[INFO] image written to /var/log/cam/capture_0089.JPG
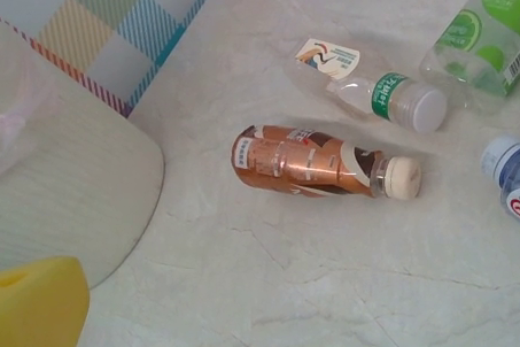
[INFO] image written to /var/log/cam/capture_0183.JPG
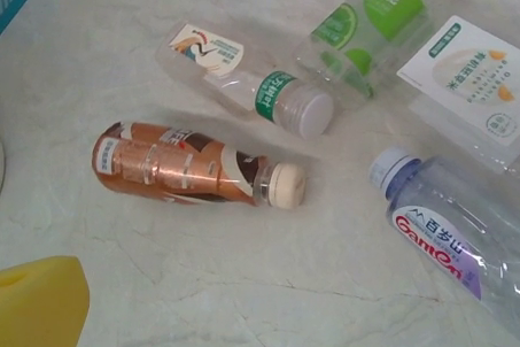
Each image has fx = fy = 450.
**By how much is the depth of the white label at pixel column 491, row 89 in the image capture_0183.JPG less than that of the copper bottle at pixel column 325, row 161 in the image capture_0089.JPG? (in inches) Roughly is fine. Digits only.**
3

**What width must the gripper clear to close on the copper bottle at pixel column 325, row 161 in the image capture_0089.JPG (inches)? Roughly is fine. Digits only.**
2

